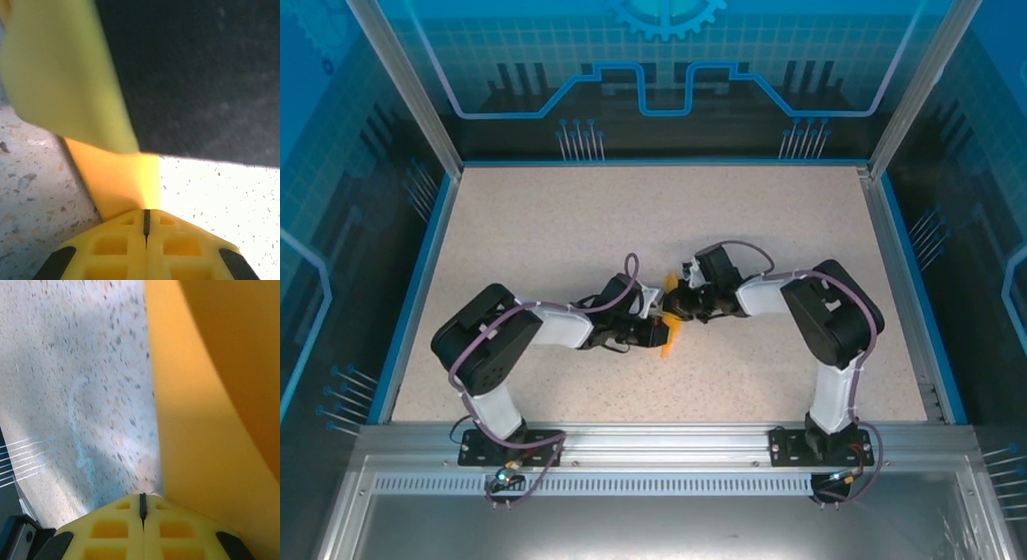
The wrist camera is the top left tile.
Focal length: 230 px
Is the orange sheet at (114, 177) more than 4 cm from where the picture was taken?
yes

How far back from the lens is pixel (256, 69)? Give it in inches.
1.2 in

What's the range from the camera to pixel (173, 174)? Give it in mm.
109 mm

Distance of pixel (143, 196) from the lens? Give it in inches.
3.6 in

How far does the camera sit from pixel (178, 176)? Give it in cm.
11.1 cm

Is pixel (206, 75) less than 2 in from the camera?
yes

